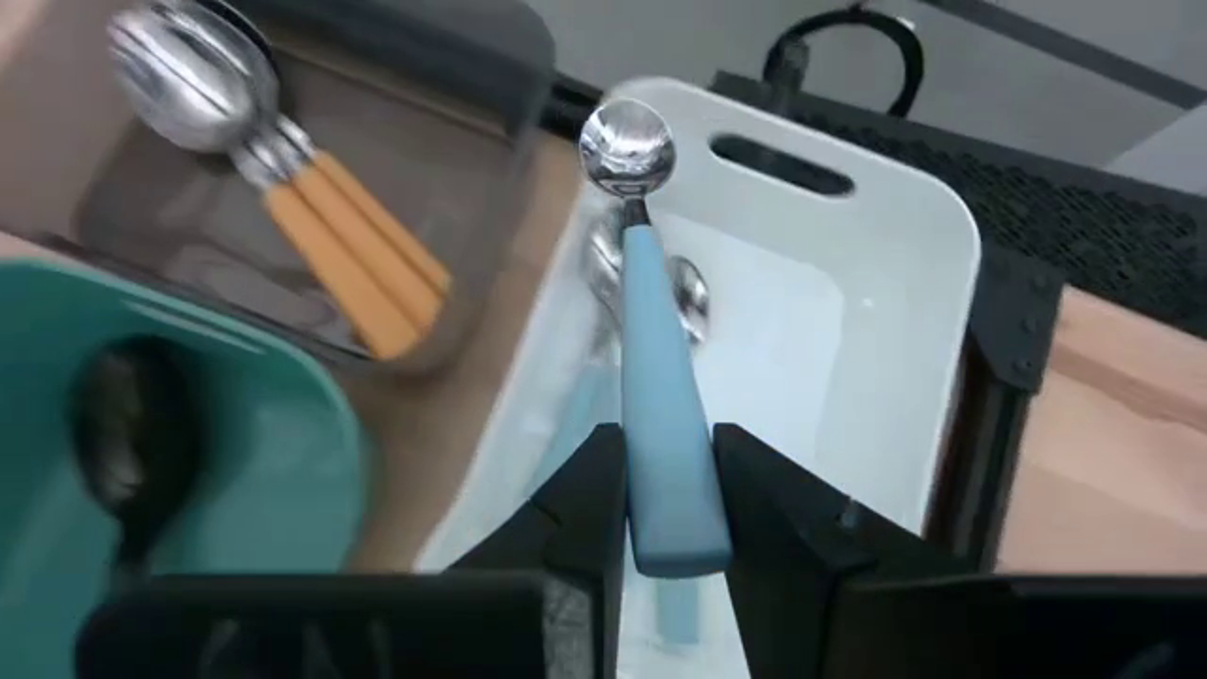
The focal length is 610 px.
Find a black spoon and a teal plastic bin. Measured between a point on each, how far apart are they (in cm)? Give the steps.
Black spoon: at (136, 415), depth ~ 21.9 cm
Teal plastic bin: at (270, 517), depth ~ 24.0 cm
Offset across the image ~ 5.7 cm
Depth offset = 24.0 - 21.9 = 2.1 cm
Distance = sqrt(offset across the image**2 + depth offset**2) = sqrt(5.7**2 + 2.1**2) = 6.1 cm
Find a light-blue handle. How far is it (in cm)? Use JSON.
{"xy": [676, 510], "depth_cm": 8.8}
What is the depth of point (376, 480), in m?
0.241
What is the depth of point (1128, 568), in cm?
27.3
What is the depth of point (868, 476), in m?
0.227
